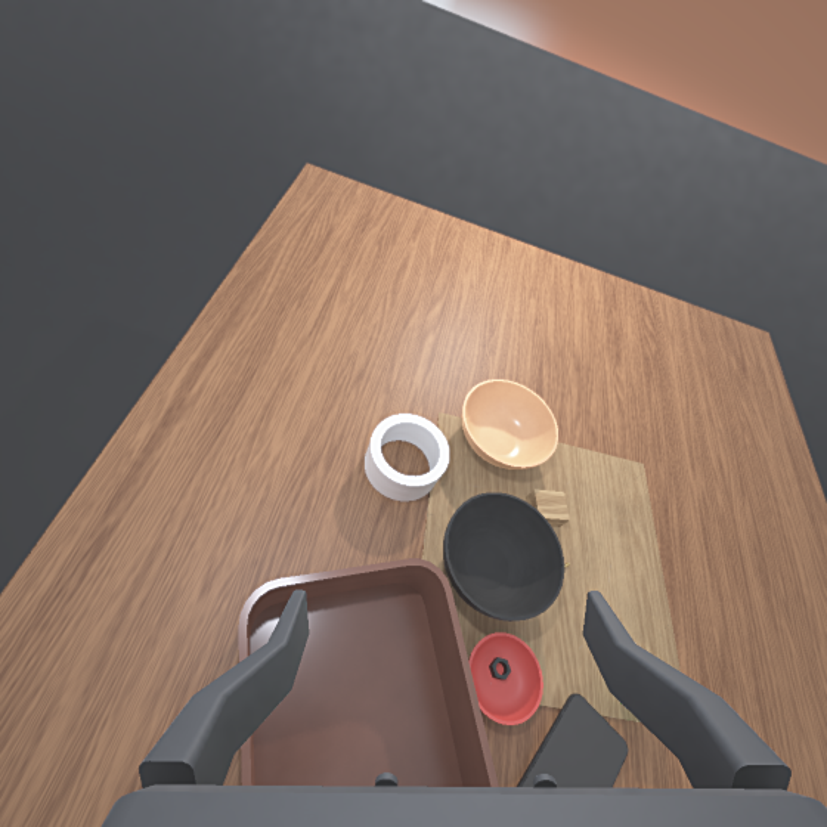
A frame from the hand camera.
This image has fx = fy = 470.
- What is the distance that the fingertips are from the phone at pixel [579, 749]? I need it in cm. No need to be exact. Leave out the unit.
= 44
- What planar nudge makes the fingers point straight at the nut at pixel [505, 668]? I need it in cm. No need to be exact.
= right 8, down 28
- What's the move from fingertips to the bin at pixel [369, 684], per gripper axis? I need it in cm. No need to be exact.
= left 6, down 27, forward 23
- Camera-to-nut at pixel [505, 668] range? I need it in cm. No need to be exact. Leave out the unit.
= 50
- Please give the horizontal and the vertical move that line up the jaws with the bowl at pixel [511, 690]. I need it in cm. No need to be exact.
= right 9, down 30
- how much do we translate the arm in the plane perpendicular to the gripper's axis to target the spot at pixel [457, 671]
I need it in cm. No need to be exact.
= right 3, down 24
